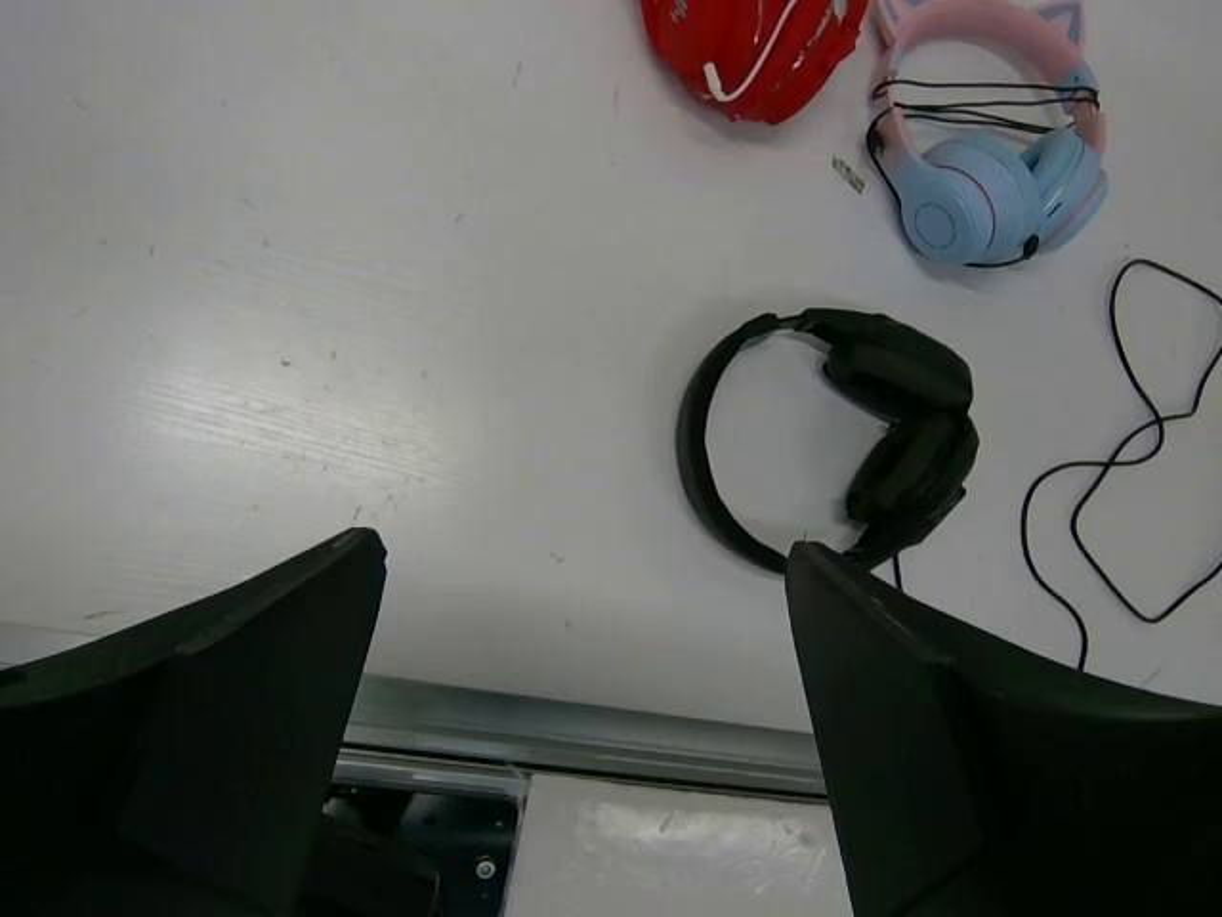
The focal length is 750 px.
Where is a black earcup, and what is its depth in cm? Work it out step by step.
Location: (888, 367)
Endpoints: (833, 340), (967, 406)
Size in the image = √((967 - 833)² + (406 - 340)²) = 149 px
Actual size ≈ 9.1 cm
Distance = focal length × actual size / size in the image = 750 × 9.1 / 149 = 45.8 cm
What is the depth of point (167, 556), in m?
0.394
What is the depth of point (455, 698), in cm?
43.3
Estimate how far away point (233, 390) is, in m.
0.408
